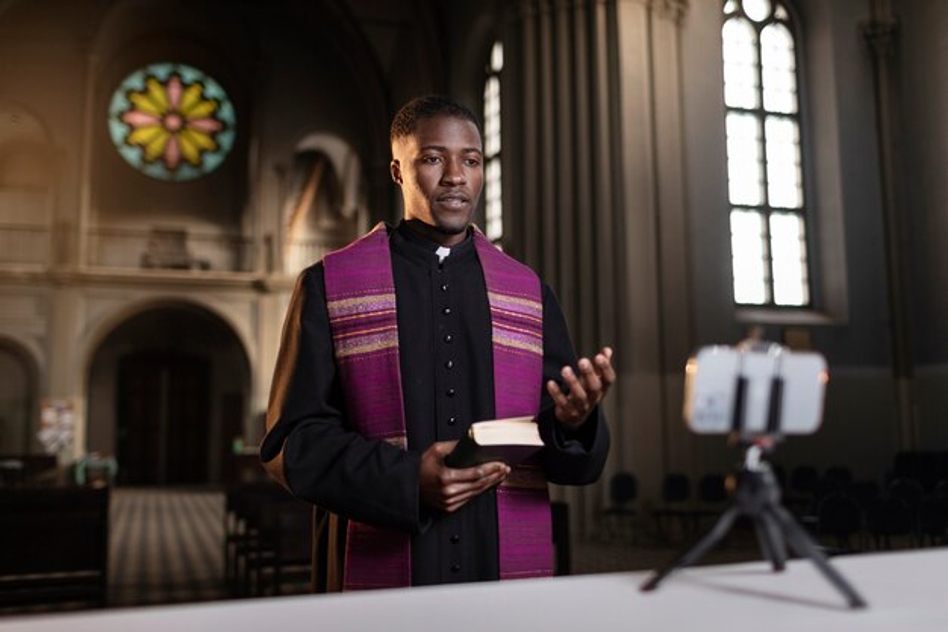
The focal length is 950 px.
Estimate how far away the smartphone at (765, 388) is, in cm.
113.9
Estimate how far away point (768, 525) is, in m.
1.191
